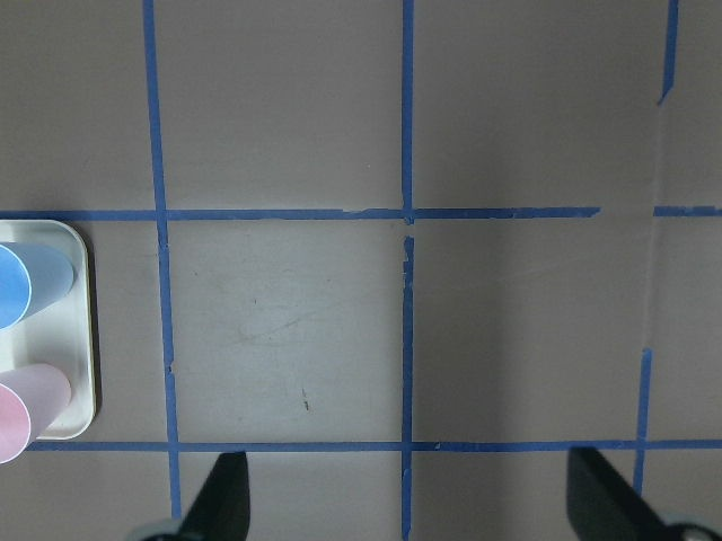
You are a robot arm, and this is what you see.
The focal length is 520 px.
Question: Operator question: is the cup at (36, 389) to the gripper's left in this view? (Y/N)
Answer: Y

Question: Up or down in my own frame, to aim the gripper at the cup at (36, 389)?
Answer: Down

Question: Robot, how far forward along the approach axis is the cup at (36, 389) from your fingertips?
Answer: Approx. 0.303 metres

